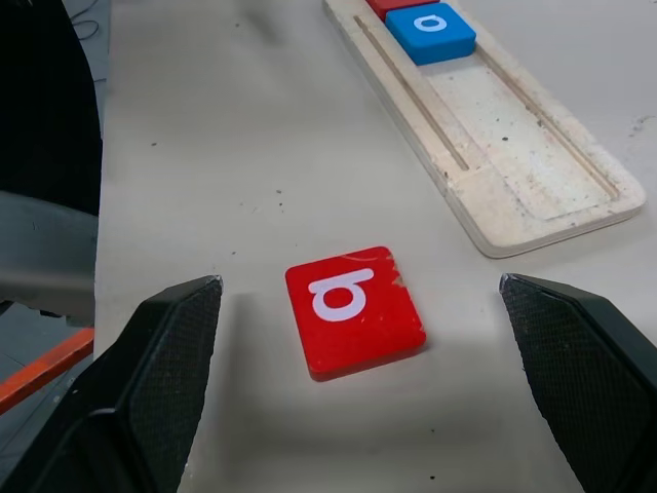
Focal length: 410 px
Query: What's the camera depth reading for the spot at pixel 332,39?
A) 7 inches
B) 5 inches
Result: A) 7 inches
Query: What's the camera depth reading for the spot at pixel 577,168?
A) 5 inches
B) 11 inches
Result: A) 5 inches
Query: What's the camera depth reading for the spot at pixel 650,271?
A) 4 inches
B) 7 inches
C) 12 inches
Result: A) 4 inches
